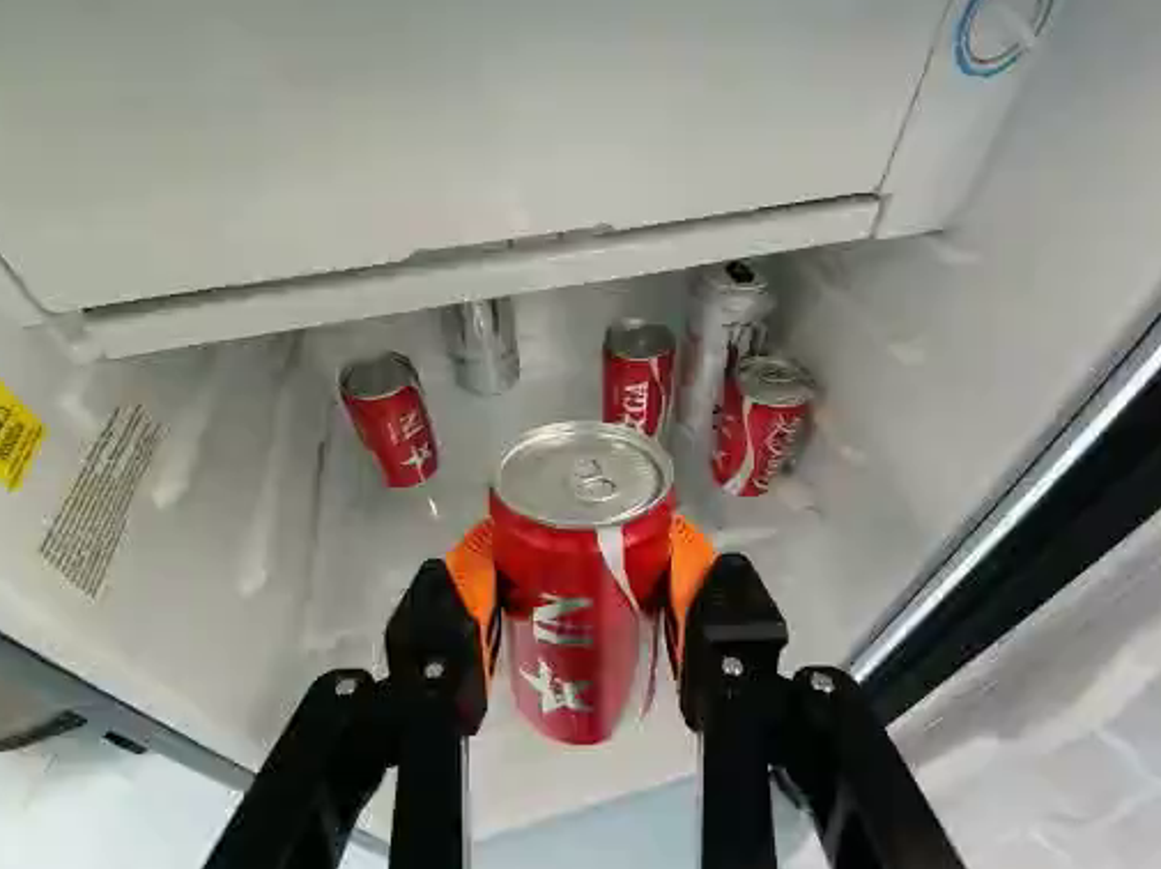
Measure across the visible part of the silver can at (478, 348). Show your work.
Actual size ≈ 6.3 cm
Edges: (446, 352), (515, 344)
Apparent size = √((515 − 446)² + (352 − 344)²) = 69 px
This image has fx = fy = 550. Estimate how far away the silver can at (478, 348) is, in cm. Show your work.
Distance = focal length × actual size / apparent size = 550 × 6.3 / 69 = 50.2 cm
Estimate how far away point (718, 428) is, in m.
0.434
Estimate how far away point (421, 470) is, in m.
0.448
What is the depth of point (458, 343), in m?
0.496
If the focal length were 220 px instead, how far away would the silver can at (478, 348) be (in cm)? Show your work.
Distance = focal length × actual size / apparent size = 220 × 6.3 / 69 = 20.1 cm
